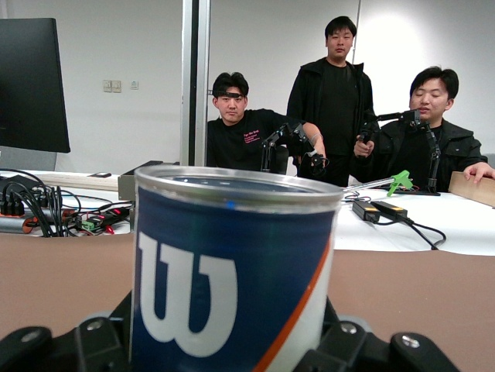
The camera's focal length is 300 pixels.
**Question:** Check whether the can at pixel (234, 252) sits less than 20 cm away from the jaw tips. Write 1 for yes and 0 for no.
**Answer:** 1

